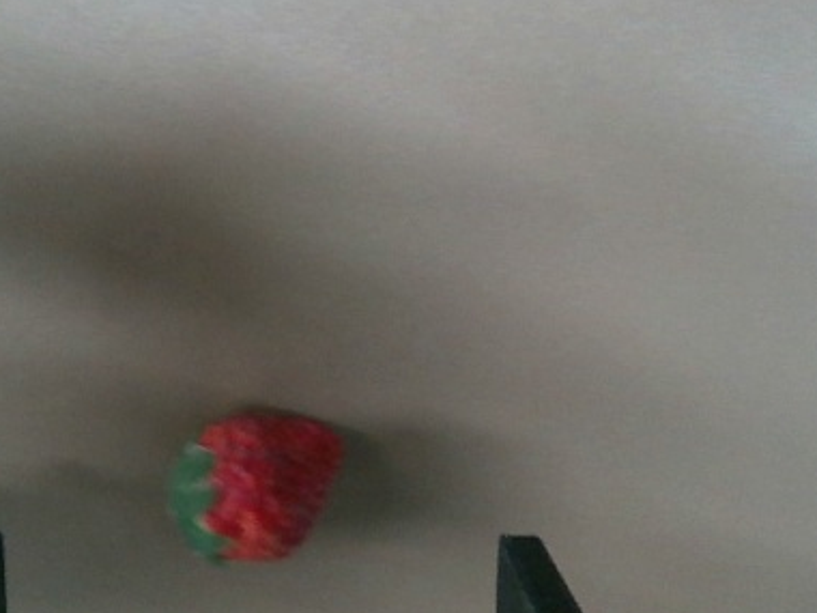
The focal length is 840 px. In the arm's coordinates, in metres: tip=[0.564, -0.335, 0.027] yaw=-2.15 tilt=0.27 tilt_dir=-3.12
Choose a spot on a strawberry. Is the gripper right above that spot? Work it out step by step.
Strawberry: pixel (248, 485)
Going straight down, the gripper lands at: (252, 544)
Error right in the picture ≈ 0.000 m
Error up in the picture ≈ 0.011 m
Picture right, in the arm's axes = (cos(yaw), sin(yaw)) = (cos(-2.15), sin(-2.15)) = (-0.547, -0.837)
Picture up, in the arm's axes = (-sin(yaw), cos(yaw)) = (0.837, -0.547)
Move = error right × picture right + error up × picture up = 0.000 × (-0.547, -0.837) + 0.011 × (0.837, -0.547) = (0.009, -0.006) m
Goal = tip + move = (0.564, -0.335) + (0.009, -0.006) = (0.573, -0.341) m
Distance to move = √(0.009² + (-0.006)²) = 0.011 m
Lined up (within 0.02 m)? 0.011 < 0.02, so yes
